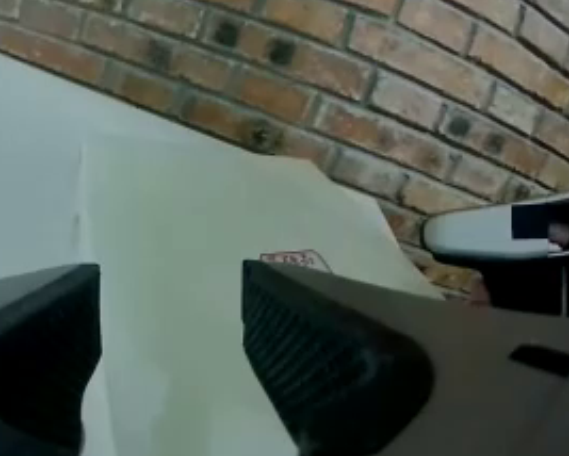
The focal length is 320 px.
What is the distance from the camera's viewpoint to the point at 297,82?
1.412 feet

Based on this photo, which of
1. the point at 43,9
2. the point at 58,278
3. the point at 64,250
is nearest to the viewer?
the point at 58,278

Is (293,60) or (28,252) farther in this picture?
(293,60)

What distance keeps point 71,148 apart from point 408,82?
1.514ft

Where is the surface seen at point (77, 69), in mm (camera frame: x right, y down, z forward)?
(-316, -234, 385)

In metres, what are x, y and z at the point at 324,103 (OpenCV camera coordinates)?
(0.064, -0.172, 0.452)

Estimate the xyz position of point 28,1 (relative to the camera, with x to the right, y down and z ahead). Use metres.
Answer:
(-0.390, -0.338, 0.307)

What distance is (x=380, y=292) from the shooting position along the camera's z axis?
3.58 inches

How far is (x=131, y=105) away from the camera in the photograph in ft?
1.401

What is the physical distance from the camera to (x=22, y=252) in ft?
0.643

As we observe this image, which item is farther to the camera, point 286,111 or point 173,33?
point 286,111

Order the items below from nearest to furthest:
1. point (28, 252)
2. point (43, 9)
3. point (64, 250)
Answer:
point (28, 252)
point (64, 250)
point (43, 9)

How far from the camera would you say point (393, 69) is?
43.3 centimetres

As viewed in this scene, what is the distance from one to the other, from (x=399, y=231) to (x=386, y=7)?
0.359 m

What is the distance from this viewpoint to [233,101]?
0.439 meters

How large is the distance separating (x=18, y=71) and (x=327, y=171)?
1.701ft

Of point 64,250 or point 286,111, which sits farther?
point 286,111

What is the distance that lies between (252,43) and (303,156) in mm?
186

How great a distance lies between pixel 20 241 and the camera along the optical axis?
20.0 cm

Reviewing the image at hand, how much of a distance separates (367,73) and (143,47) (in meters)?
0.329

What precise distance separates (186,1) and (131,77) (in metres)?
0.146

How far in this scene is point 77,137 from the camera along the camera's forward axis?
314 millimetres

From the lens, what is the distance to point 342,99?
0.451m
